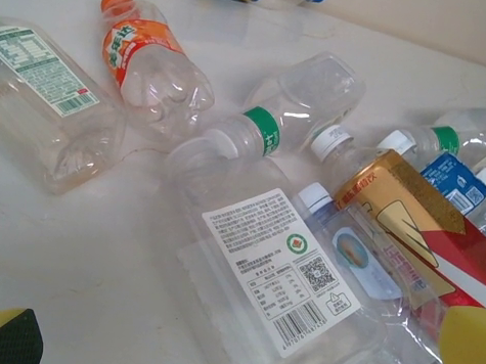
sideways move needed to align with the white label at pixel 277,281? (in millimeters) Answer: About 22 mm to the right, I think.
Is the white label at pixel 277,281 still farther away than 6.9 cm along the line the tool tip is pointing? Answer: Yes
